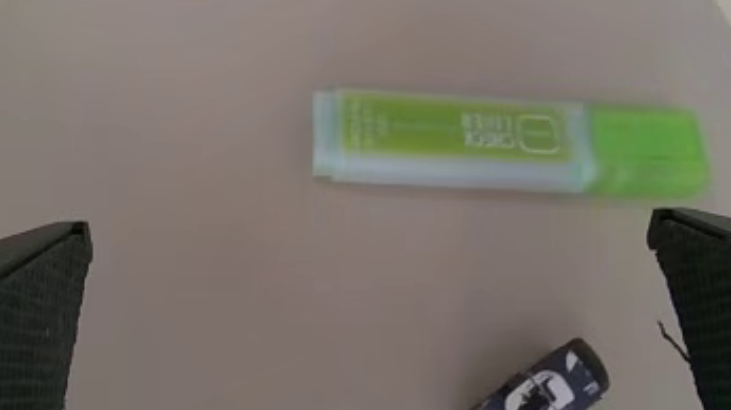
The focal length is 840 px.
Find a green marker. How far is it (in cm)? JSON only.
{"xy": [370, 138], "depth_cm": 25.0}
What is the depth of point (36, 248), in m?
0.088
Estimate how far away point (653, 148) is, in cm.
26.0
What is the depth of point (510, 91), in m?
0.272
